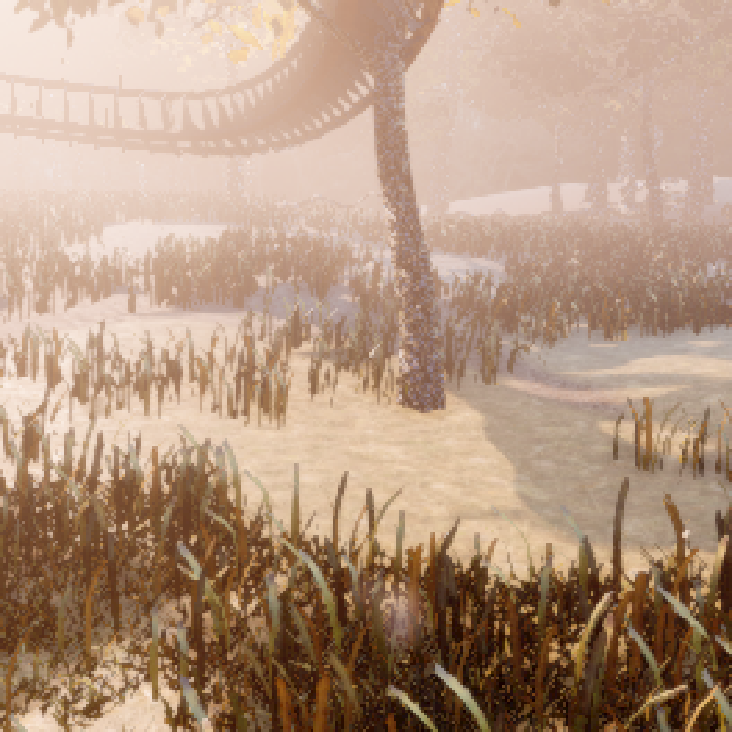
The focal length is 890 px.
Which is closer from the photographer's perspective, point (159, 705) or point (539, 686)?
point (539, 686)

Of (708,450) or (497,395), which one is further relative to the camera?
(497,395)

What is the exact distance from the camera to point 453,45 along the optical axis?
206 feet

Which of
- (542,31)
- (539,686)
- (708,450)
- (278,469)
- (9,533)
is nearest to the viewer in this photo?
(539,686)

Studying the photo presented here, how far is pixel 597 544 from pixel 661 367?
10882 mm

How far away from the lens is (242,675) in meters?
6.71

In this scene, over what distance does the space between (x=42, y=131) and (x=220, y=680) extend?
1099 inches

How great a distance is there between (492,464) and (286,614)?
22.4 ft

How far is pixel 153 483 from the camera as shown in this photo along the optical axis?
33.9 feet

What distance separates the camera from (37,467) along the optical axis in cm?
1149

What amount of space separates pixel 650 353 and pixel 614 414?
6490 millimetres

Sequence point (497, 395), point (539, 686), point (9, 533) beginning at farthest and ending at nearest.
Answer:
point (497, 395) → point (9, 533) → point (539, 686)

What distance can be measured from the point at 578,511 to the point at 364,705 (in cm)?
571

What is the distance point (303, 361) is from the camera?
18.4m

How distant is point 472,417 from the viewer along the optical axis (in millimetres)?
15781

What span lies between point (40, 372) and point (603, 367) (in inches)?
483

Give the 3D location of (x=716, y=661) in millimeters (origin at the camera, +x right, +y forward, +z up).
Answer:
(2650, 7044, -2286)

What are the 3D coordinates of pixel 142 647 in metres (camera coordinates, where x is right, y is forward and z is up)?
(-2.00, 7.63, -2.52)

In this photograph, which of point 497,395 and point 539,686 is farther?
point 497,395

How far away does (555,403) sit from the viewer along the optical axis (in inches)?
674

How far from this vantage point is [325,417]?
15007mm

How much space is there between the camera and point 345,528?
35.0 feet

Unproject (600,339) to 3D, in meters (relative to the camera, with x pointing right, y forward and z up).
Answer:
(6.17, 24.70, 0.63)
